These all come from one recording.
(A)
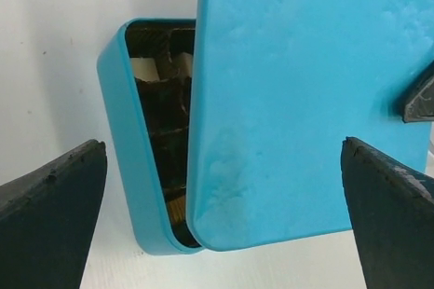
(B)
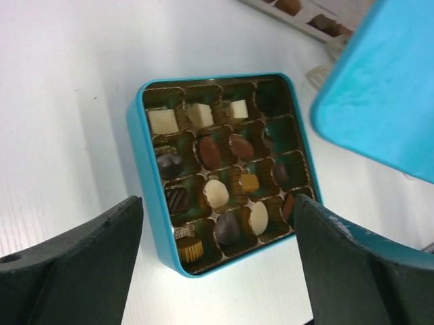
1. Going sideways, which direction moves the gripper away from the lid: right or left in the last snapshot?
left
